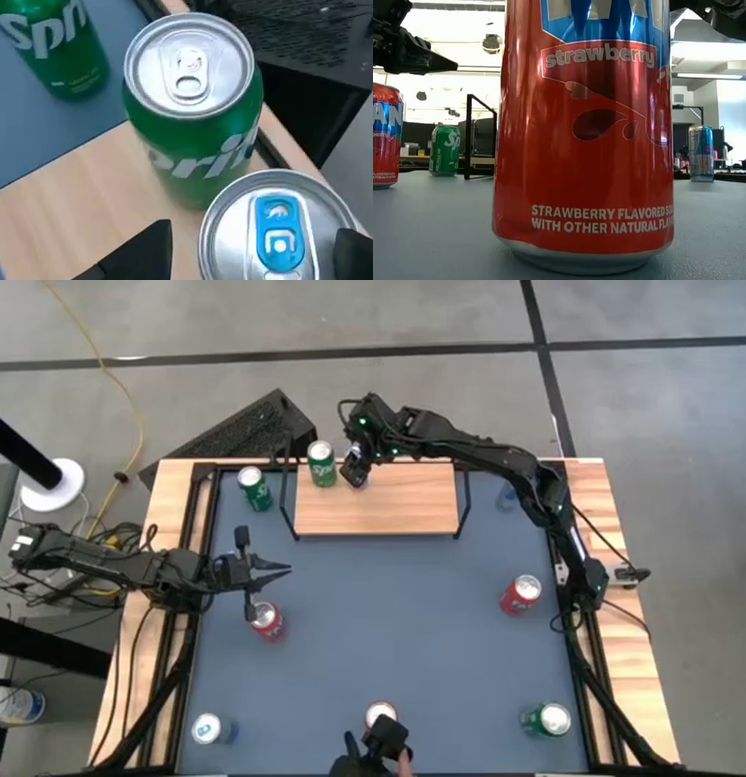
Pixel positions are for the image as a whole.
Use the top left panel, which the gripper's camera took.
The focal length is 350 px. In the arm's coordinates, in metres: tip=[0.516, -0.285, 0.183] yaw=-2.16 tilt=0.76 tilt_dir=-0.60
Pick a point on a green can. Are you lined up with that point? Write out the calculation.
Green can: pixel (195, 97)
Where the gripper would land if lowered vertically: (264, 249)
Offset right in the picture ~ -0.026 m
Offset up in the picture ~ 0.058 m
Picture right, in the arm's axes = (cos(yaw), sin(yaw)) = (cos(-2.16), sin(-2.16)) = (-0.556, -0.831)
Picture up, in the arm's axes = (-sin(yaw), cos(yaw)) = (0.831, -0.556)
Move = offset right * picture right + offset up * picture up = -0.026 * (-0.556, -0.831) + 0.058 * (0.831, -0.556) = (0.063, -0.011) m
Goal = tip + move = (0.516, -0.285) + (0.063, -0.011) = (0.579, -0.296) m
Distance to move = sqrt(0.063**2 + (-0.011)**2) = 0.064 m
Lined up (within 0.02 m)? 0.064 >= 0.02, so no
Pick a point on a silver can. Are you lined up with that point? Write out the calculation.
Silver can: pixel (277, 252)
Where the gripper would land if lowered vertically: (264, 249)
Offset right in the picture ~ 0.004 m
Offset up in the picture ~ -0.001 m
Picture right, in the arm's axes = (cos(yaw), sin(yaw)) = (cos(-2.16), sin(-2.16)) = (-0.556, -0.831)
Picture up, in the arm's axes = (-sin(yaw), cos(yaw)) = (0.831, -0.556)
Move = offset right * picture right + offset up * picture up = 0.004 * (-0.556, -0.831) + (-0.001) * (0.831, -0.556) = (-0.003, -0.003) m
Goal = tip + move = (0.516, -0.285) + (-0.003, -0.003) = (0.513, -0.288) m
Distance to move = sqrt((-0.003)**2 + (-0.003)**2) = 0.004 m
Lined up (within 0.02 m)? 0.004 < 0.02, so yes
